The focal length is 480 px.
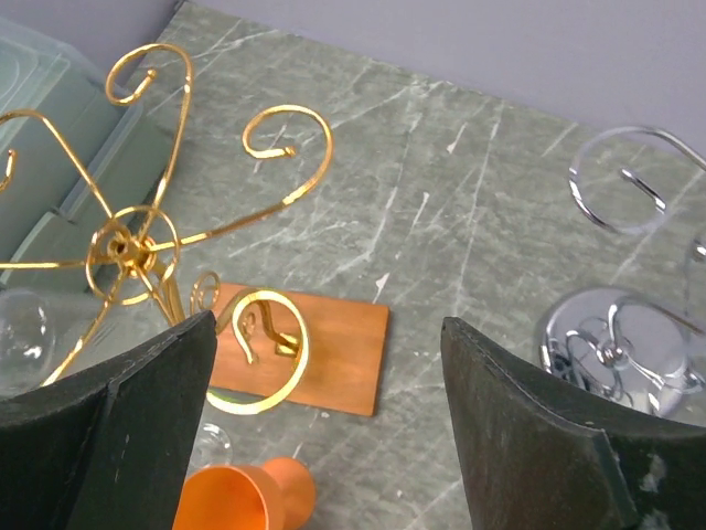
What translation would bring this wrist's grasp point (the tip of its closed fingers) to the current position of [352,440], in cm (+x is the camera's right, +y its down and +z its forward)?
(0.8, 17.1, 36.8)

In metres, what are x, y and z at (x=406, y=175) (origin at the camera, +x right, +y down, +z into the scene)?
(0.067, -0.113, 0.603)

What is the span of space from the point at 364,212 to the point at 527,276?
20.6cm

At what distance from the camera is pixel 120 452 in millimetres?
87

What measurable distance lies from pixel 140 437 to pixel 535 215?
1.774ft

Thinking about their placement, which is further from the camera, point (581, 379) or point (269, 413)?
point (269, 413)

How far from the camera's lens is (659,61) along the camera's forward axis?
0.470 metres

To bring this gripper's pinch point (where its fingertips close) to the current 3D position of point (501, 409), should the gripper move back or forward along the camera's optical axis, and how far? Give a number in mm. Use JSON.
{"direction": "back", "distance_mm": 59}

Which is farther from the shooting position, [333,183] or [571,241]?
[333,183]

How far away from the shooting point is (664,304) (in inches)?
20.02

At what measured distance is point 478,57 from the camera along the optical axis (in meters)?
0.581

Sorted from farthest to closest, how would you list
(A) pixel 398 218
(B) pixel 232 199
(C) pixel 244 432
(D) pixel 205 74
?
(D) pixel 205 74, (B) pixel 232 199, (A) pixel 398 218, (C) pixel 244 432

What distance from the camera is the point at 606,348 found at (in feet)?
1.596

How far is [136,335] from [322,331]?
0.802 ft

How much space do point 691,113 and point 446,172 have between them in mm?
262

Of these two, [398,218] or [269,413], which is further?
[398,218]

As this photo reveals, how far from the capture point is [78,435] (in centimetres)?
7.3

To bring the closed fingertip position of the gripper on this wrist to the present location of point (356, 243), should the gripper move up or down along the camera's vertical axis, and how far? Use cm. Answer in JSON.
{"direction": "up", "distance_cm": 4.4}

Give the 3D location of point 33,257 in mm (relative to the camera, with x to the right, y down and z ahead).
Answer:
(-345, -8, 506)

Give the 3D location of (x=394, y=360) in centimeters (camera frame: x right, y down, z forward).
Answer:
(4.6, 10.6, 53.6)

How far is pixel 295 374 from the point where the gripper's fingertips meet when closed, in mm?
378

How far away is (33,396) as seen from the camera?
79mm

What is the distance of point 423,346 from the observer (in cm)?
53.6

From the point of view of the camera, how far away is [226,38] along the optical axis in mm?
721

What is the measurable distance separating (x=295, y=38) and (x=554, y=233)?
18.10 inches

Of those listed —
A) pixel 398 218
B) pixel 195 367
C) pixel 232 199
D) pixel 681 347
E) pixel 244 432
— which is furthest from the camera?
pixel 232 199

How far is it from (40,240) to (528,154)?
1.862 ft
